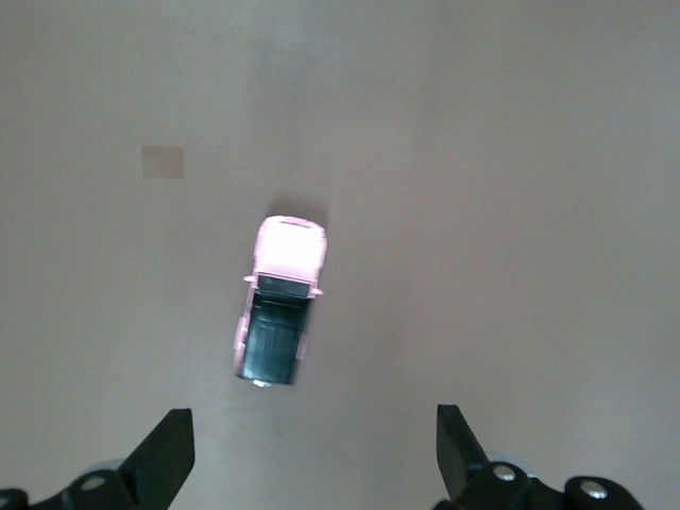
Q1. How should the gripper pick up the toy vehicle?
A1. Grip it gently across its narrow sides so that it doesn't roll away or get crushed.

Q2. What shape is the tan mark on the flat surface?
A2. Roughly square

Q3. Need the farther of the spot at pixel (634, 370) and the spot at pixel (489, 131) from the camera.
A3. The spot at pixel (634, 370)

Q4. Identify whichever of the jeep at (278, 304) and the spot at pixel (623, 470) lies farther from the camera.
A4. The spot at pixel (623, 470)

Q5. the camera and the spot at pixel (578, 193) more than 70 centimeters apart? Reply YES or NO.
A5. NO

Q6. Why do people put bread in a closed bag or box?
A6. It keeps the bread from drying out and going stale too quickly.

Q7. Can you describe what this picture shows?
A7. A pink and black toy vehicle sits on a plain greyish surface, seen from above between two black gripper fingers.

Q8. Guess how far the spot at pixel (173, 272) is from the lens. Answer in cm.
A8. Approximately 33 centimeters

